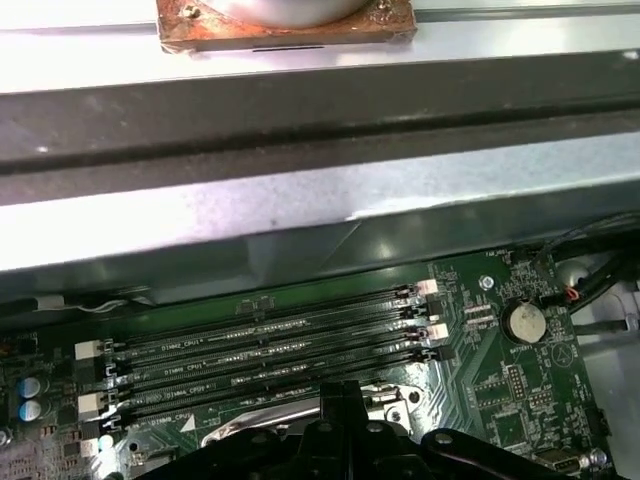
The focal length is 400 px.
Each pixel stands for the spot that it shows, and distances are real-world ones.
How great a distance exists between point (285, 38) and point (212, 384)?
0.20 metres

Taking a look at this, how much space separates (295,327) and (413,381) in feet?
0.20

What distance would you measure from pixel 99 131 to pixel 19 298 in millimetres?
115

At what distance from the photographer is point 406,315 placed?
0.629 ft

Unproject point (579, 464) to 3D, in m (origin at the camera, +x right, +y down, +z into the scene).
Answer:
(0.120, 0.101, 0.181)

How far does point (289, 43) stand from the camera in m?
0.24

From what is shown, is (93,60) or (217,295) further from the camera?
(93,60)

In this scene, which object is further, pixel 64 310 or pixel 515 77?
pixel 64 310

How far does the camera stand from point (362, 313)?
19.1 centimetres

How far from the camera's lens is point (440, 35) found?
25.9 centimetres

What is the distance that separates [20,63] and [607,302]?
14.23 inches

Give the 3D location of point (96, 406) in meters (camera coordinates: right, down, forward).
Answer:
(-0.086, 0.063, 0.152)

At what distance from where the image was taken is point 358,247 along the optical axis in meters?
0.13

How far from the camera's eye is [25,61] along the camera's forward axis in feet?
0.70

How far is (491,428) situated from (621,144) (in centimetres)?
17.8

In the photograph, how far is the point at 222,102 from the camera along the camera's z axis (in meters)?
0.04

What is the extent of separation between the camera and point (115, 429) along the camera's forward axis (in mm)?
156

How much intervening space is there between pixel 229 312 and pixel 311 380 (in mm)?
49

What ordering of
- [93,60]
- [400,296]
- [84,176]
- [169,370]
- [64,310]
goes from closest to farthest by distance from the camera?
1. [84,176]
2. [64,310]
3. [169,370]
4. [400,296]
5. [93,60]

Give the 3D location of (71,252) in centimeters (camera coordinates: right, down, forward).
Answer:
(-2.5, 0.1, 4.0)

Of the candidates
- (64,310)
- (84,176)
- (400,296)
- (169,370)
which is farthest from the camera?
(400,296)

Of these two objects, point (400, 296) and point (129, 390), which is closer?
point (129, 390)

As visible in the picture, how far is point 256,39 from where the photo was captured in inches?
9.15
